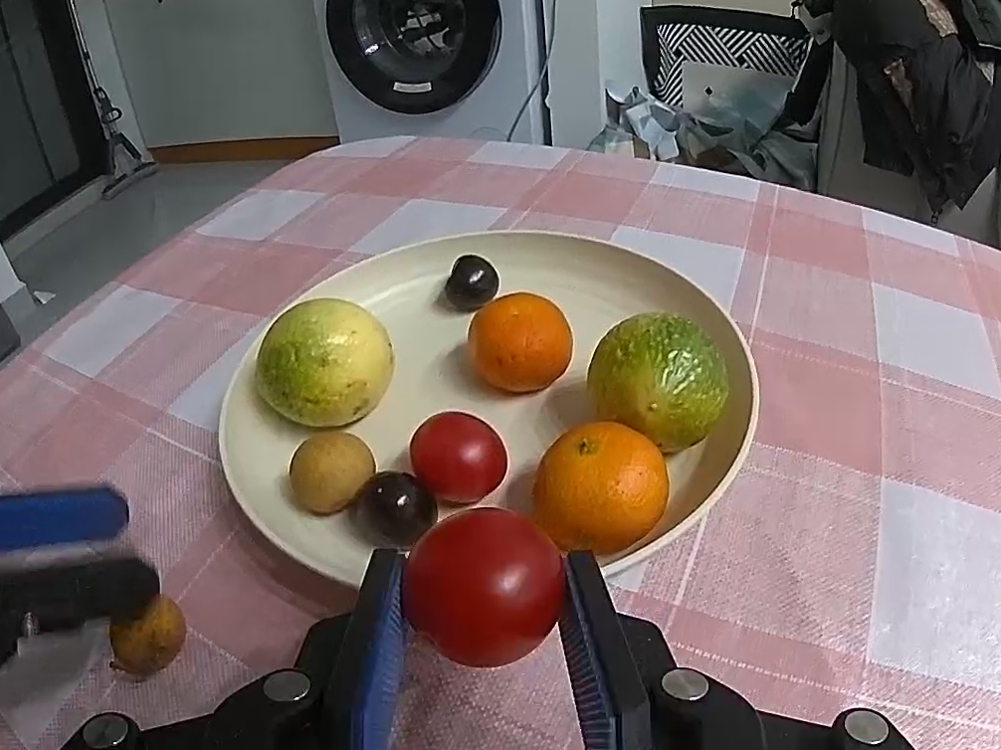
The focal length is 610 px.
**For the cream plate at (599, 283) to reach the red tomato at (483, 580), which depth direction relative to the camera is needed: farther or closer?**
Closer.

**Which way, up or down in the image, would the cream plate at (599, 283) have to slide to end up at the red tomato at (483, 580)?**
Down.

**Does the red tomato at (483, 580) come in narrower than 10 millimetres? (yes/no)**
No.

